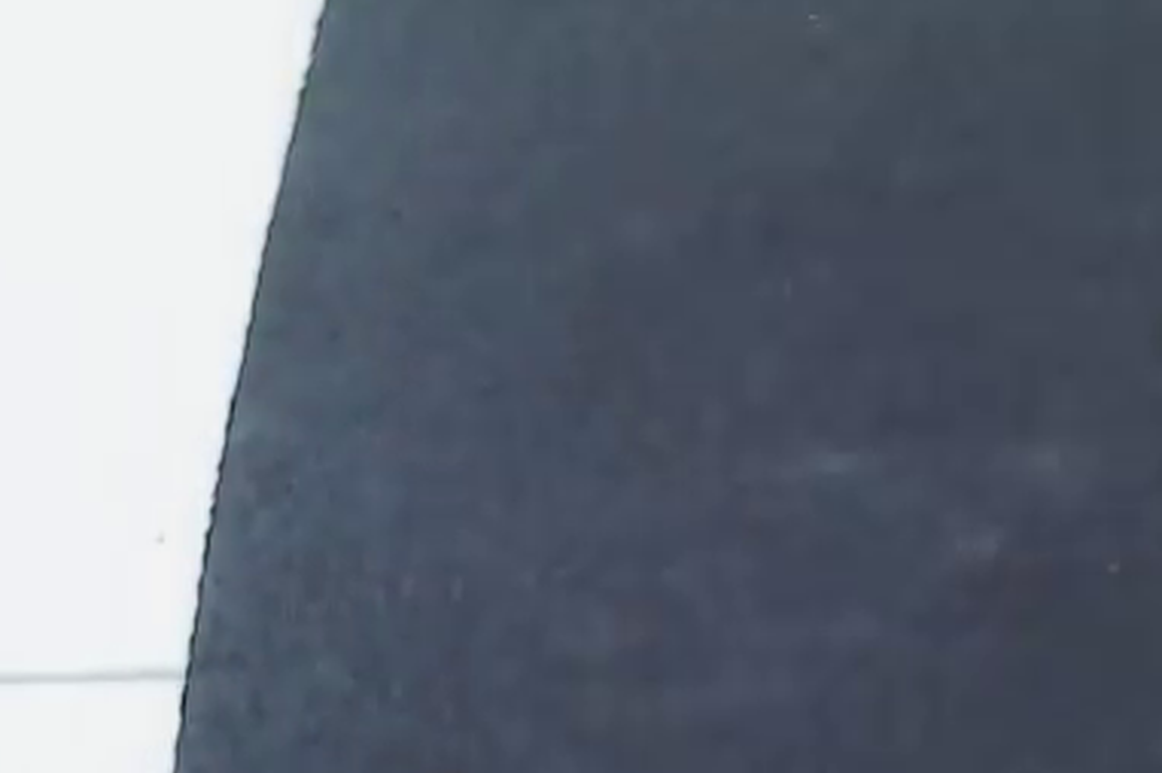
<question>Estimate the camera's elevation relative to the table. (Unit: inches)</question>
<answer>16.0</answer>
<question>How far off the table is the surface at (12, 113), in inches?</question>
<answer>0.0</answer>
